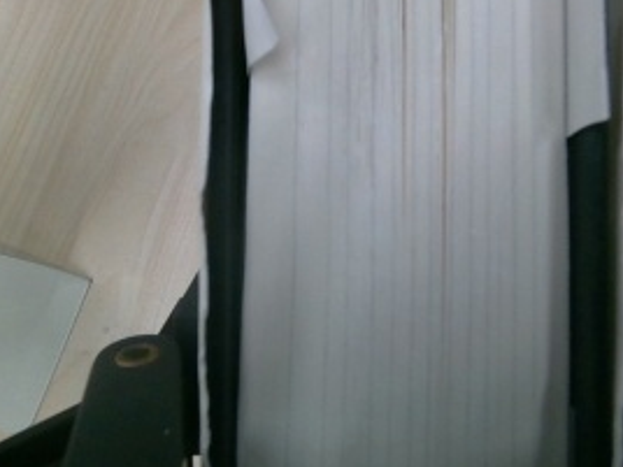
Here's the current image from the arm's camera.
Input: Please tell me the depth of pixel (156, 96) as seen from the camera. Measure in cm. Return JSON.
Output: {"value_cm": 27.1}
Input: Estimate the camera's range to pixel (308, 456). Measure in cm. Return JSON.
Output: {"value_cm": 7.0}
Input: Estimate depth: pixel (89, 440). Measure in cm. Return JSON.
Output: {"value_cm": 5.7}
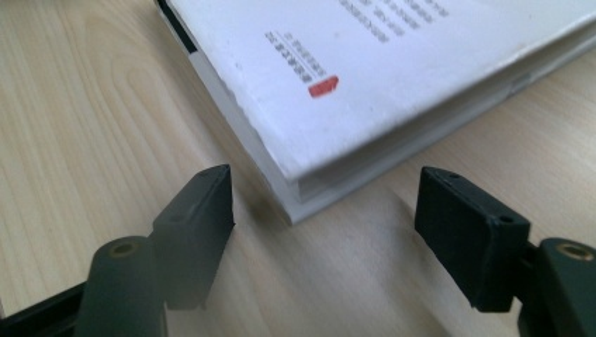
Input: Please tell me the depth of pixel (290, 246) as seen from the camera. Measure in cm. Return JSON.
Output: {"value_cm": 10.6}
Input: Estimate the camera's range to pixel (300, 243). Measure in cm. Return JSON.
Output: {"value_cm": 10.7}
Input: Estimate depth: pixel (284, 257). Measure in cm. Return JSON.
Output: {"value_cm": 10.4}
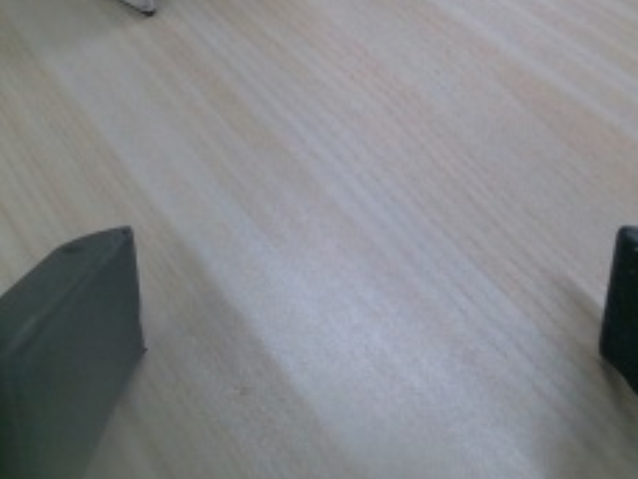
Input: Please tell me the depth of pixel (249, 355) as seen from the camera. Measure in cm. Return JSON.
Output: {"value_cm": 10.4}
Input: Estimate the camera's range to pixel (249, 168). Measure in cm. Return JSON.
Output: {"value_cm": 12.2}
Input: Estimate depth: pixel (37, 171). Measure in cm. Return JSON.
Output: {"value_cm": 12.2}
